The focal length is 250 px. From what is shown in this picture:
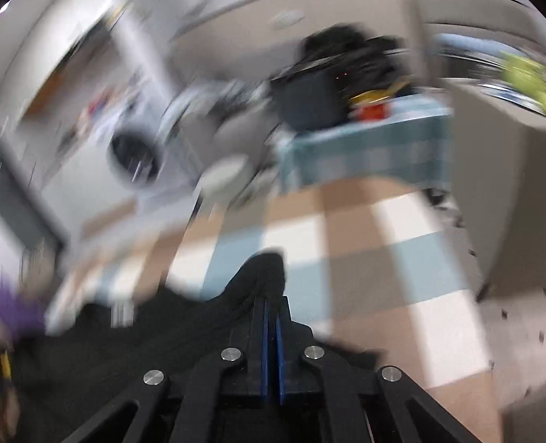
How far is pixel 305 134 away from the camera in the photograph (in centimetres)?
85.9

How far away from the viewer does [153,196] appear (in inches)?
87.96

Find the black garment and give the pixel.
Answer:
(135,348)

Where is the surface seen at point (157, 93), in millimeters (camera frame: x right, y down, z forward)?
(-942, -1096, 1718)

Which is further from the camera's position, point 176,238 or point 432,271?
point 176,238

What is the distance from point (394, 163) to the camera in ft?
2.647

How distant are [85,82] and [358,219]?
3.912 m

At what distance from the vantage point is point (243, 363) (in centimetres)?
7.2

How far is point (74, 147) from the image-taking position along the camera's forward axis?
2.080 m

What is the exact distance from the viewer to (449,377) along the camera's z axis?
105mm

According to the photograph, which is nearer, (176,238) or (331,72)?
(176,238)

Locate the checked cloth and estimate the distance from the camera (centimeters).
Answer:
(378, 248), 21.8 centimeters

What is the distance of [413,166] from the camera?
2.634ft

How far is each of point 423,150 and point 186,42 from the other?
258.9 cm

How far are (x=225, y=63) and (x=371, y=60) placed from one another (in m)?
1.698

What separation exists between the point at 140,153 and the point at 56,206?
2072 millimetres

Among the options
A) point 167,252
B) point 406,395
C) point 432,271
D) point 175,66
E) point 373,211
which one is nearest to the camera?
point 406,395

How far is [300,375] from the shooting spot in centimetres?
6.8

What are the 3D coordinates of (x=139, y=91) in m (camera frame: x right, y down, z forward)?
(-1.095, -1.119, 1.658)
